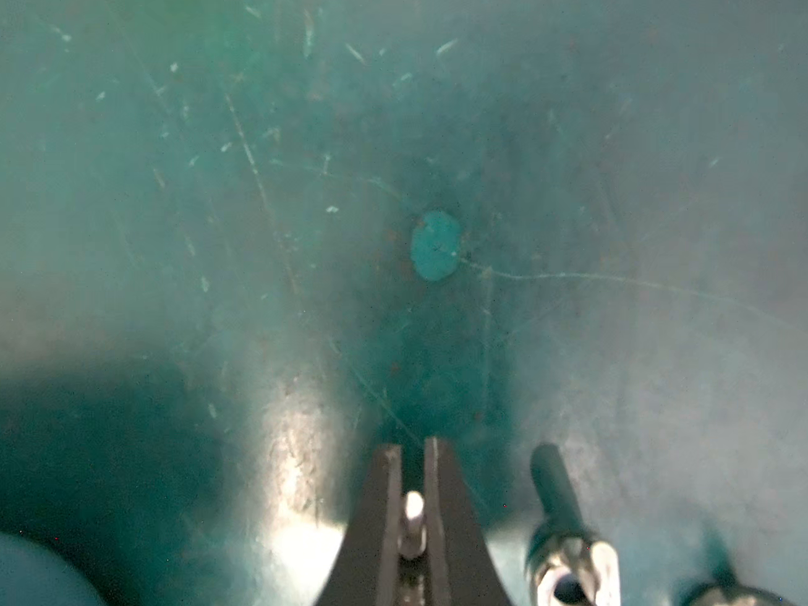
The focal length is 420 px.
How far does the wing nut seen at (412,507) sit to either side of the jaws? Something like 0.2 inches to the right.
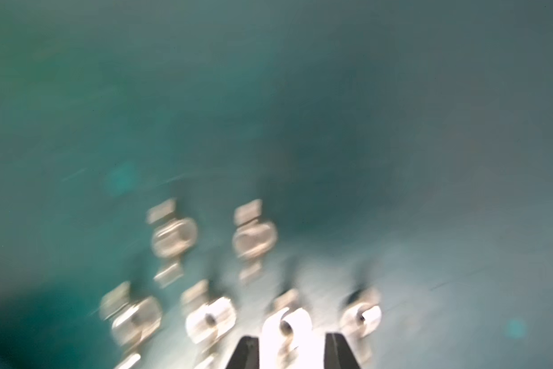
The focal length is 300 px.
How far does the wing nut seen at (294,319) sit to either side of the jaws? Something like 0.5 inches to the right.
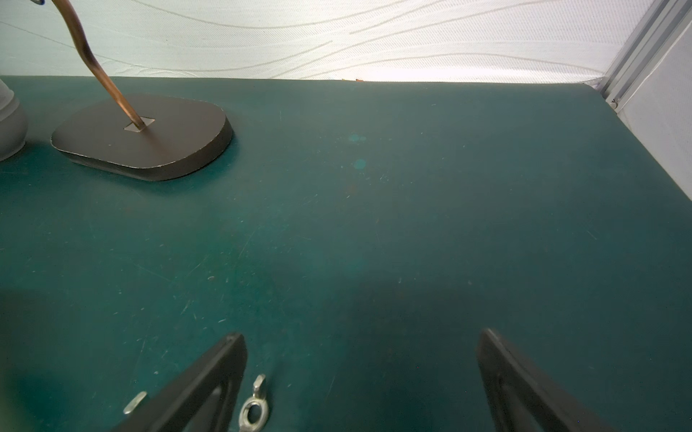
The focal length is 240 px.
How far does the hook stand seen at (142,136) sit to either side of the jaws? Something like 9.6 inches to the left.
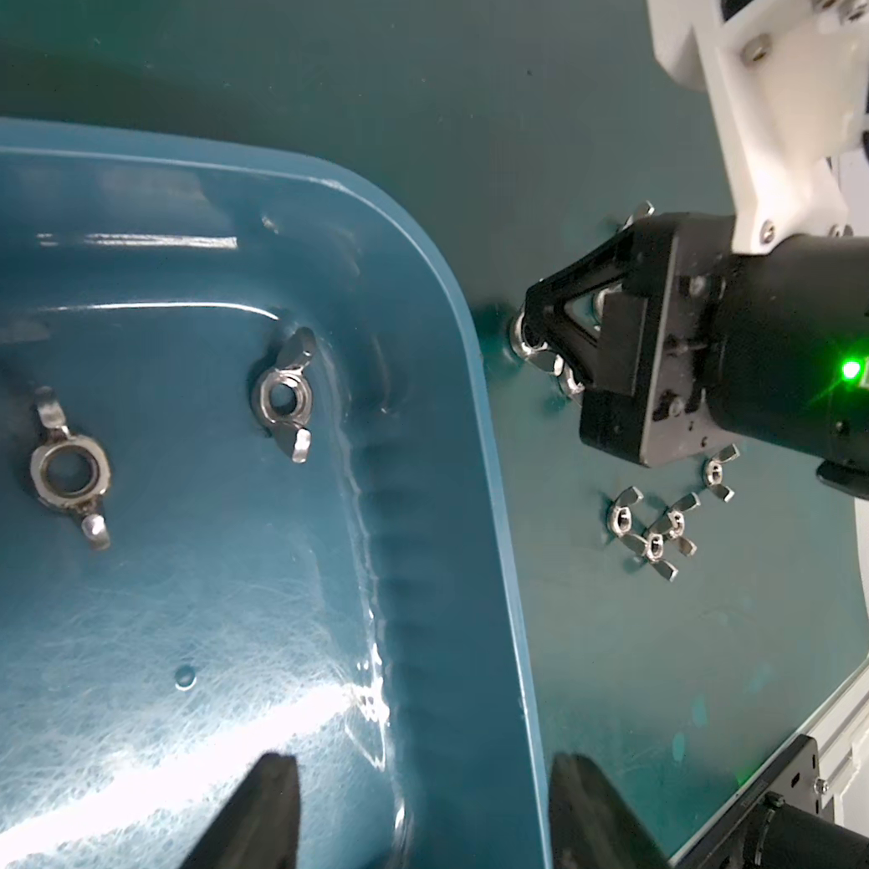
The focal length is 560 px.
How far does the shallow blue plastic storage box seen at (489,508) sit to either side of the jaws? Something like 0.7 inches to the right.
